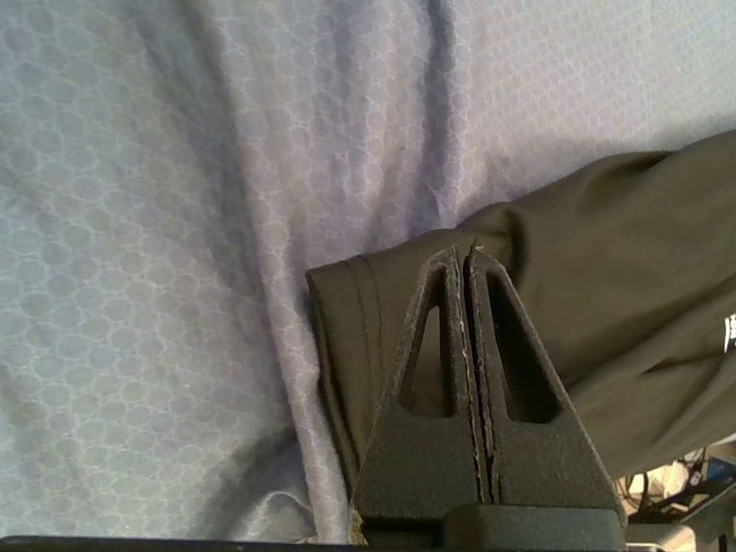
<question>Figure out whether the surface at <548, 244> or the stitched hem near <354, 307> is nearer the camera.</question>
<answer>Looks like the stitched hem near <354, 307>.</answer>
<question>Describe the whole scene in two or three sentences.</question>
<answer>A light bluish-grey fabric with a honeycomb-like pattern covers most of the view, with several wrinkles running through it. A dark olive-brown piece of clothing lies across the right side, and a black two-fingered gripper reaches in over it from the bottom. Some indistinct clutter shows in the bottom right corner.</answer>
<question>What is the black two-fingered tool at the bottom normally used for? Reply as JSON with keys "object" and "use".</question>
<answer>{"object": "gripper", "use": "grasping and holding objects"}</answer>
<question>Distance of the surface at <315, 156> from the lens? Measure in m.</question>
<answer>That's 0.170 meters.</answer>
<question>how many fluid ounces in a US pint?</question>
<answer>A US pint is 16 US fluid ounces.</answer>
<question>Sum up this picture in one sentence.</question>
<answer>A dark gripper with two tapered fingers is positioned over a dark olive-brown garment lying on a pale, wrinkled patterned fabric.</answer>
<question>Which sits closer to the camera, the surface at <141, 141> or the surface at <489, 498>, in this frame?</question>
<answer>Going with the surface at <489, 498>.</answer>
